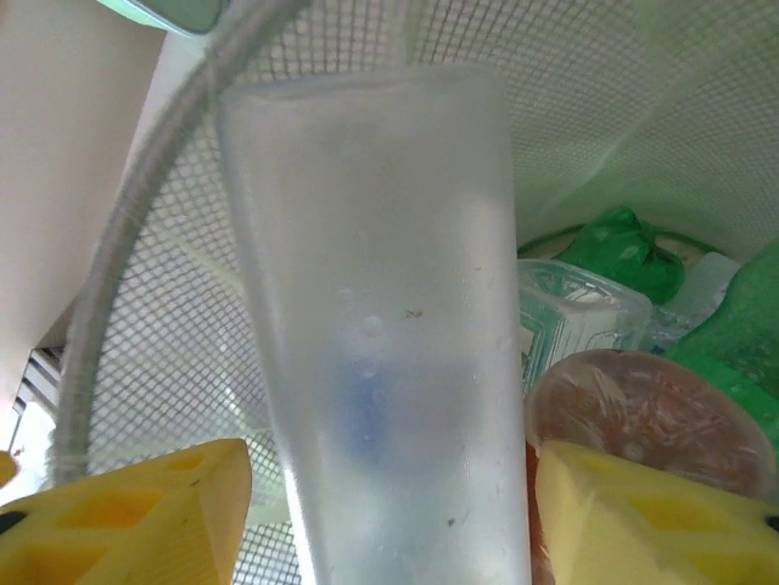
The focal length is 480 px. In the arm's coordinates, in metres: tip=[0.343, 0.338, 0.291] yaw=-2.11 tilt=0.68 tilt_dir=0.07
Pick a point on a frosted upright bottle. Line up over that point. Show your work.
Frosted upright bottle: pixel (377, 317)
Where the gripper would land: (393, 463)
Gap right in the picture ≈ 0.003 m
Gap up in the picture ≈ 0.028 m
Picture right, in the arm's axes = (cos(yaw), sin(yaw)) = (cos(-2.11), sin(-2.11)) = (-0.513, -0.858)
Picture up, in the arm's axes = (-sin(yaw), cos(yaw)) = (0.858, -0.513)
Move = gap right * picture right + gap up * picture up = 0.003 * (-0.513, -0.858) + 0.028 * (0.858, -0.513) = (0.022, -0.017) m
New position = tip + move = (0.343, 0.338) + (0.022, -0.017) = (0.365, 0.321) m
Length of the move = sqrt(0.022^2 + (-0.017)^2) = 0.028 m
Lined up already (within 0.02 m)? 0.028 >= 0.02, so no
